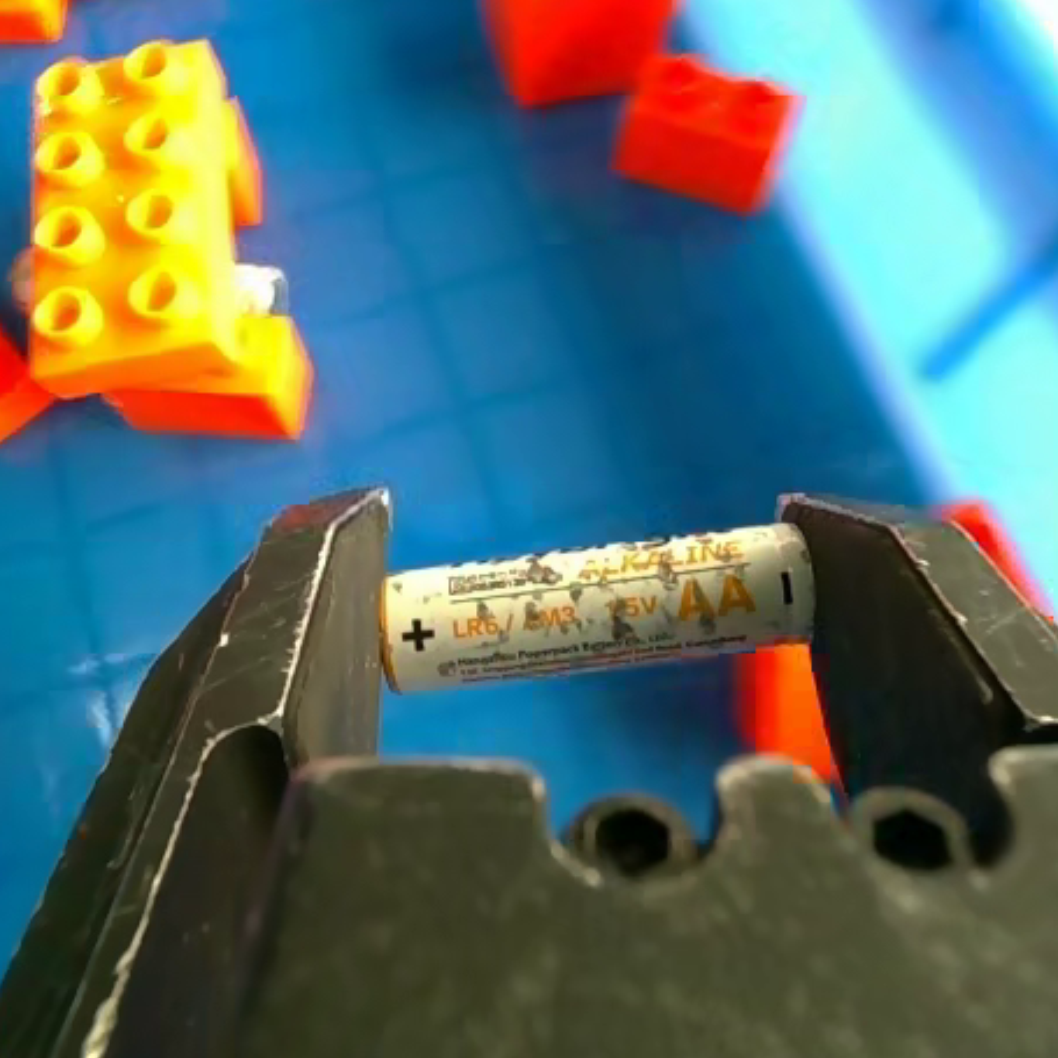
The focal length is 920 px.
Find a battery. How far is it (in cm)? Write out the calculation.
Pixel: (721, 591)
Opposite edges: (589, 550), (603, 665)
Span in the image = sqrt((603 - 589)^2 + (665 - 550)^2) = 116 px
Real span ≈ 1.3 cm
Depth = focal length * real span / span in the image = 920 * 1.3 / 116 = 10.3 cm
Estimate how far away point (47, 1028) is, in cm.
5.4
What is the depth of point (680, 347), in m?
0.170
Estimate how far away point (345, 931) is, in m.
0.049
